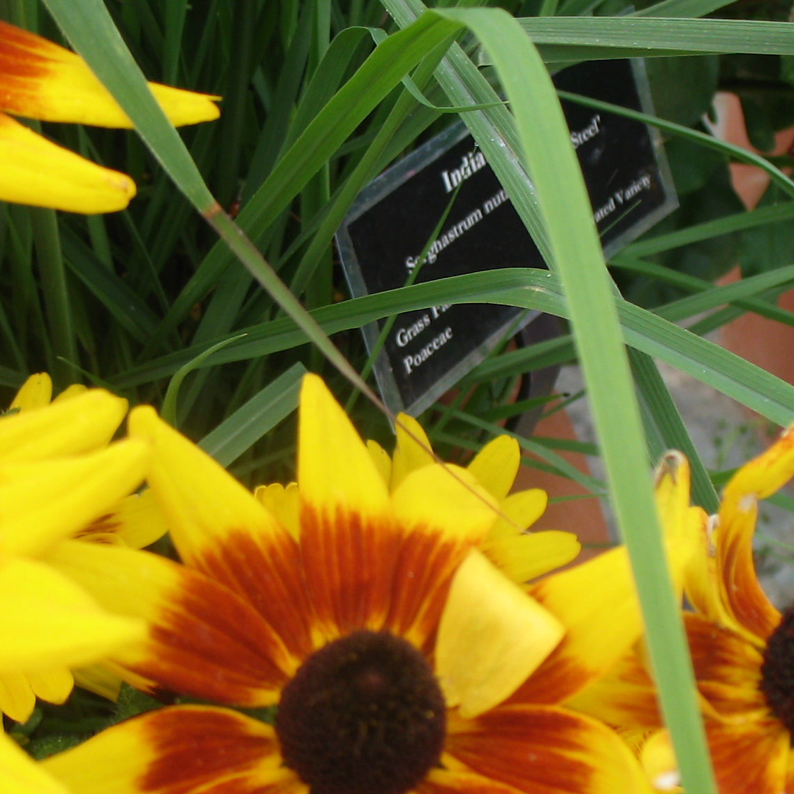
<question>Guess how far the plastic plant tag near (485,228) is from the lens. No need to be exact. Tell me briefly.</question>
<answer>Looks like 0.46 m.</answer>
<question>Tell me: the spot at pixel (744,730) or the spot at pixel (26,615), which is nearer the camera? Tell me briefly.</question>
<answer>The spot at pixel (26,615) sits closer.</answer>
<question>the spot at pixel (206,765) or the long green grass blade near (637,516) nearer to camera
Tell me briefly.</question>
<answer>the long green grass blade near (637,516)</answer>
<question>Estimate the true distance between the long green grass blade near (637,516) and the spot at pixel (26,615). No need to be exact. Tell me briefly.</question>
<answer>0.07 m or so.</answer>
<question>Estimate how far from the lens the spot at pixel (317,734) is. No need to be exact. Tell me briefly.</question>
<answer>Its depth is about 0.28 m.</answer>
